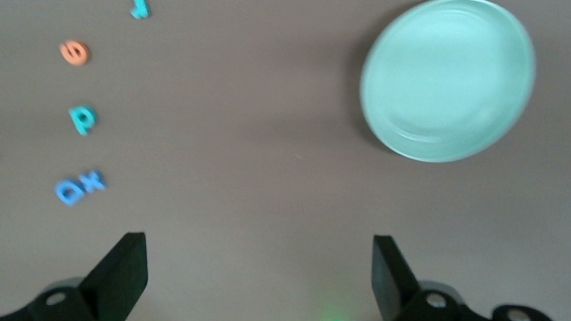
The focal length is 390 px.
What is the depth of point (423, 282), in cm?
57.8
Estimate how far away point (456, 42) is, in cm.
44.0
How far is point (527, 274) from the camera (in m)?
0.580
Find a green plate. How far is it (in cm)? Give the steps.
Pixel: (448, 78)
Opposite edges: (361, 79), (533, 79)
Size in pixels = 533 - 361 = 172 px
True size ≈ 20.0 cm
Depth = focal length * true size / size in pixels = 390 * 20.0 / 172 = 45.3 cm
